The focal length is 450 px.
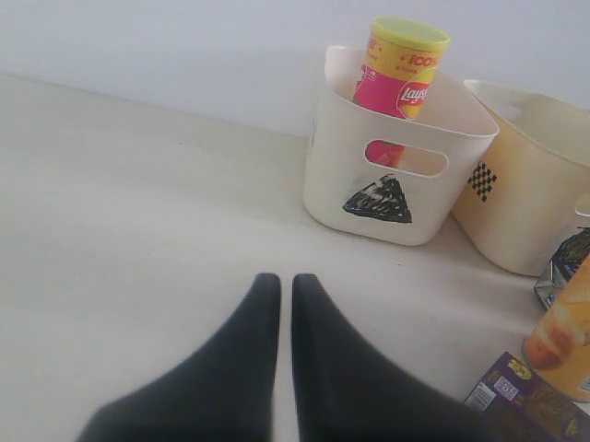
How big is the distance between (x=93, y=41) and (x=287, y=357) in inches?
24.88

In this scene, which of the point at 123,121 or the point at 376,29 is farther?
the point at 123,121

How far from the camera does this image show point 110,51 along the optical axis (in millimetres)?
632

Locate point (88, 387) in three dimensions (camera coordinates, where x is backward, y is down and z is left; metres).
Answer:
(-0.289, 0.118, 0.129)

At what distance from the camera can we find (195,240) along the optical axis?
43.2cm

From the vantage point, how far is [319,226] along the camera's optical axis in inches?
19.66

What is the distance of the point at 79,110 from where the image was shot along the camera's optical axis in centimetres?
60.7

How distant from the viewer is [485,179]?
51.3 cm

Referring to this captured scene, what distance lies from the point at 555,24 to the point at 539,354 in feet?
1.450

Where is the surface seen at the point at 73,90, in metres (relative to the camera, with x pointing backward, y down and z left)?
(-0.656, -0.157, 0.314)

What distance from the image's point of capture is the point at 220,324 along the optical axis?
353 mm

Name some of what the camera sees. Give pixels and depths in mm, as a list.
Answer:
- triangle bin [350, 157]: 435 mm

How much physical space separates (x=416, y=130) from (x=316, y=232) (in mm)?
153

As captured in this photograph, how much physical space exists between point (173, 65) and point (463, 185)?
1.380ft

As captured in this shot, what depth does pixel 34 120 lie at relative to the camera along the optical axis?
1.834 ft

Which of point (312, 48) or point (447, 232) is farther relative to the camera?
point (312, 48)

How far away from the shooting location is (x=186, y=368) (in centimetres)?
7.1

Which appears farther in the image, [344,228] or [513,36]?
[513,36]
